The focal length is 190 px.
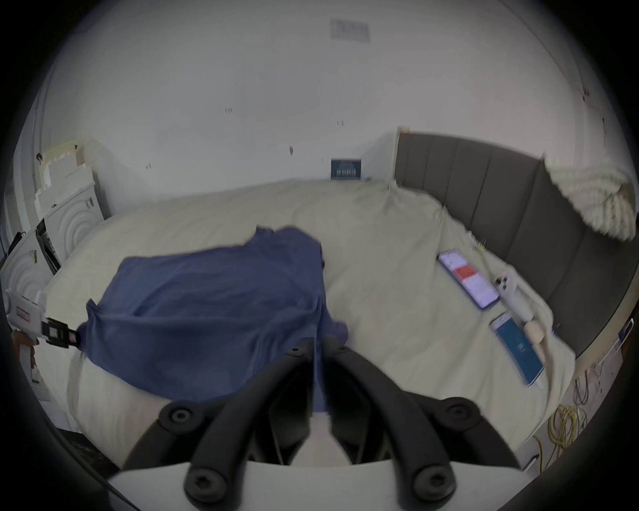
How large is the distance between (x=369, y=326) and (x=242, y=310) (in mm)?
202

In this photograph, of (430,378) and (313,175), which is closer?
(430,378)

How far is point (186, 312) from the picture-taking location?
0.892 feet

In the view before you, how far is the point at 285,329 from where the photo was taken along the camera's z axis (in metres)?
0.256

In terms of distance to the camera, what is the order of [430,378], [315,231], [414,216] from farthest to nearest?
[414,216] → [315,231] → [430,378]

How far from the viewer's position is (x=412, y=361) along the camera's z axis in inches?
8.36

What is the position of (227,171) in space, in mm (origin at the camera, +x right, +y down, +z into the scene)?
(-542, -496, 949)

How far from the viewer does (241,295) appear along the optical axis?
311mm

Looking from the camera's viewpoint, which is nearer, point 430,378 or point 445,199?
point 430,378

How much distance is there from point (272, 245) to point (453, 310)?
372 mm

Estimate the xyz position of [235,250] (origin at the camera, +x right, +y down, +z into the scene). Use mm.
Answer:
(-197, -13, 411)

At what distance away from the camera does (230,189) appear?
1012 millimetres

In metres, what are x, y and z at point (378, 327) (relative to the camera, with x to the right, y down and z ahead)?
(0.087, 0.106, 0.261)

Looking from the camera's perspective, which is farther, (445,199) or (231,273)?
(445,199)

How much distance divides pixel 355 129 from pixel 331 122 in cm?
14.0

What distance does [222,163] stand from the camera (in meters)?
0.920

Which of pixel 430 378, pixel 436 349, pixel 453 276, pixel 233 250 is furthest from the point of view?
pixel 233 250

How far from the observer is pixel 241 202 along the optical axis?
70.2 cm

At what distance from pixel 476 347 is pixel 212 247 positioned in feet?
1.960

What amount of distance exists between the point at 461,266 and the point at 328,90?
103.2 cm

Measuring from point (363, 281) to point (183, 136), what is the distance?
1240 mm

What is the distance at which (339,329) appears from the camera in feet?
0.847

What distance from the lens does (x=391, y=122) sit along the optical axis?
2.856ft
